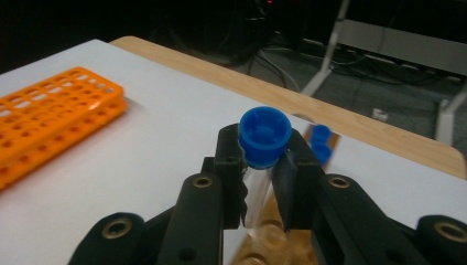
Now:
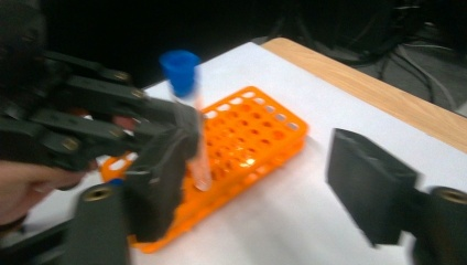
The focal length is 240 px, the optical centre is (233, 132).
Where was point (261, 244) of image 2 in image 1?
[82, 183]
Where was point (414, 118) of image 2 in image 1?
[223, 82]
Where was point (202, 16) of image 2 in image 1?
[59, 24]
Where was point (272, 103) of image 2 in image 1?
[94, 76]
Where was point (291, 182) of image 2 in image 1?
[115, 136]
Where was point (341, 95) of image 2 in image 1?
[168, 71]
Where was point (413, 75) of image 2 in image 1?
[271, 71]
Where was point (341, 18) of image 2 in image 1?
[206, 27]
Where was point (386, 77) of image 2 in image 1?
[252, 75]
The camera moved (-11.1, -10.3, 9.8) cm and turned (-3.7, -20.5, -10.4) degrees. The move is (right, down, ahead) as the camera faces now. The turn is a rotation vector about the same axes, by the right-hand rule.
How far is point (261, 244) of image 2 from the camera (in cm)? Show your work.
Same point in image 1: (82, 183)
Lens distortion: small
Without the rotation = (82, 183) rotated by (3.7, 20.5, 10.4) degrees = (180, 144)
Disparity in y = 144 - 244 = -100 px
Pixels from centre = 144 - 132 = 12 px
Depth = (focal length * move down - pixels from centre * move ahead) / disparity = (240 * (-10.3) - 12 * 9.8) / (-100) = (-2472 - 117.6) / (-100) = -2589.6 / (-100) = 25.9 cm
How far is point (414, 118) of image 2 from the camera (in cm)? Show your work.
Same point in image 1: (223, 82)
Lens distortion: small
Without the rotation = (223, 82) rotated by (3.7, 20.5, 10.4) degrees = (323, 69)
Disparity in x = 323 - 414 = -91 px
Pixels from centre = 323 - 233 = 90 px
Depth = (focal length * move right - pixels from centre * move ahead) / disparity = (240 * (-11.1) - 90 * 9.8) / (-91) = (-2664 - 882) / (-91) = -3546 / (-91) = 39.0 cm
